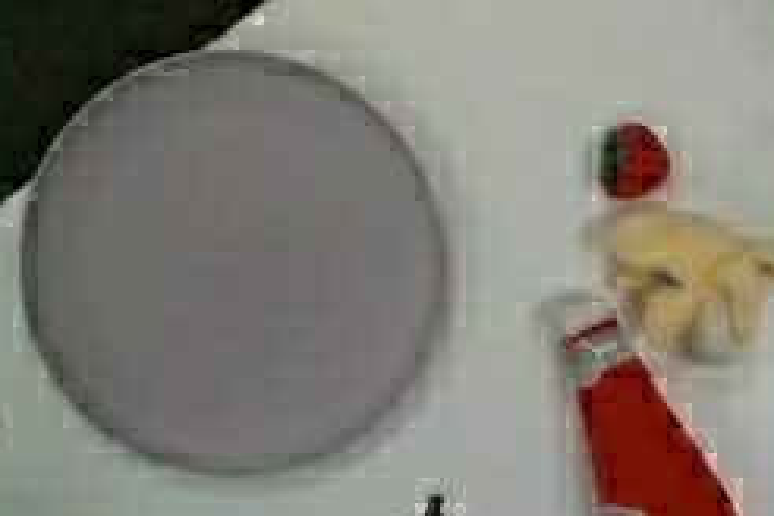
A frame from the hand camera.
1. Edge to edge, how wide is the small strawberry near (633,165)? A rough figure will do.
0.04 m
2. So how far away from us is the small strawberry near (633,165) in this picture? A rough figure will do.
0.55 m
